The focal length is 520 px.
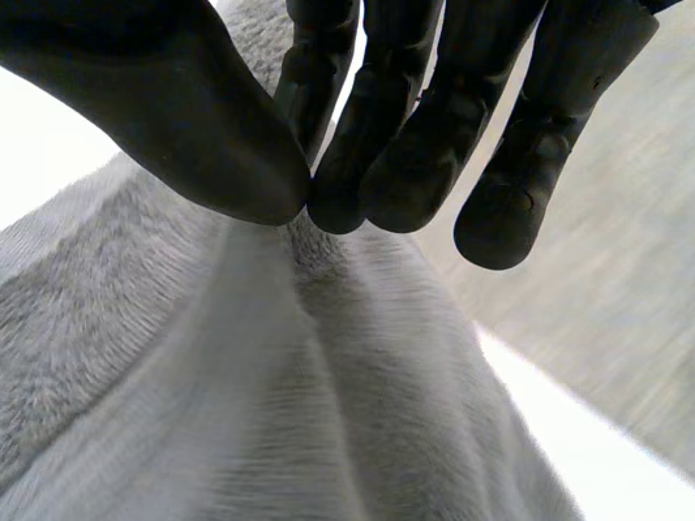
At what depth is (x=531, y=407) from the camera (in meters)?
0.59

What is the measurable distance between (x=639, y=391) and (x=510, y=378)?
0.468ft

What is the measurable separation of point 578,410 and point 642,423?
0.07 m

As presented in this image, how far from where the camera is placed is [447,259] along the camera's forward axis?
801mm

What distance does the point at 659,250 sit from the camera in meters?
0.59

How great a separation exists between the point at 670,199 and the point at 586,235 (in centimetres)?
9.9

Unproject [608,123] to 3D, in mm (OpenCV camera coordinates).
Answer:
(316, -167, 633)

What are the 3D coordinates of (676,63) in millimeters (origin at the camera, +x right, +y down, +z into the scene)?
(365, -219, 583)

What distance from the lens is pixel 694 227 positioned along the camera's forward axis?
565 millimetres

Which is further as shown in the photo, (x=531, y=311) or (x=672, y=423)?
(x=531, y=311)

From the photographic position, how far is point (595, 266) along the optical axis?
639mm

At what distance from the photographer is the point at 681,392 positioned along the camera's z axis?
568mm

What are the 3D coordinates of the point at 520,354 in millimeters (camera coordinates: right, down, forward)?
(236, 129, 705)

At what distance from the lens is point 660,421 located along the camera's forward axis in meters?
0.58

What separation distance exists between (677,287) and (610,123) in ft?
0.69

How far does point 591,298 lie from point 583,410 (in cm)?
13.7

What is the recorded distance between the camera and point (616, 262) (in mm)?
622

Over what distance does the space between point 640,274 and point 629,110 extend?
194mm

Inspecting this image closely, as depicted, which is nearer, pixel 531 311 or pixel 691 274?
pixel 691 274

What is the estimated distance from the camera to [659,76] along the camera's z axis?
1.951ft
